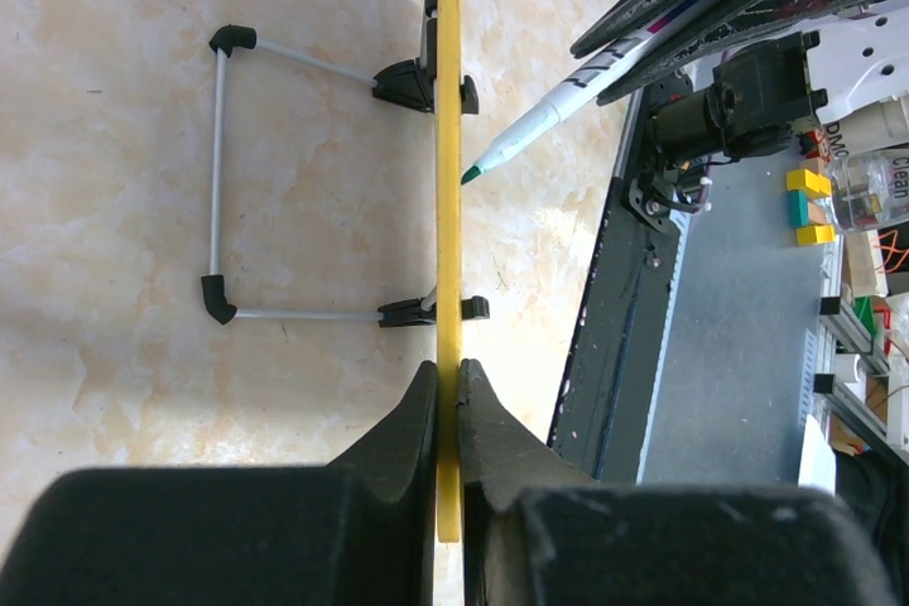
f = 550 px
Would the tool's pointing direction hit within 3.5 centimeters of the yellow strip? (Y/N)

N

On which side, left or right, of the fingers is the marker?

right

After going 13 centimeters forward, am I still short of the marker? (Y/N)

N

